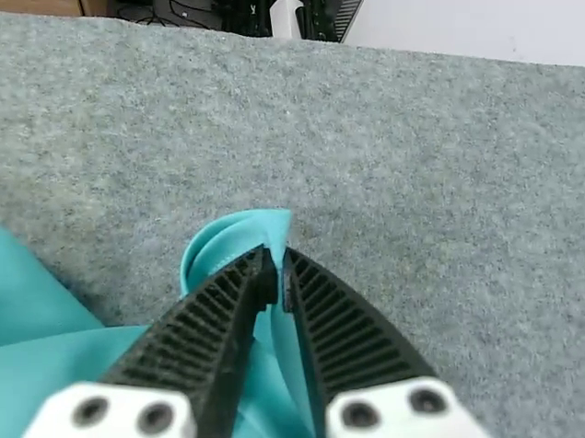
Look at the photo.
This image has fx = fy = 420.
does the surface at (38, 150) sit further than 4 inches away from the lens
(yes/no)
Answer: Yes
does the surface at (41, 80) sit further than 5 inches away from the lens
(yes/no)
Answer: Yes
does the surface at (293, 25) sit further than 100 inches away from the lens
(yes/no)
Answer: No
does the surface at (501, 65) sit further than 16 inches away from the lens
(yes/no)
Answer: No
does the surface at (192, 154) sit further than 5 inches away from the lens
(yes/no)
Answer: Yes
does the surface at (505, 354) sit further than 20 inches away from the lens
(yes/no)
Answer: No
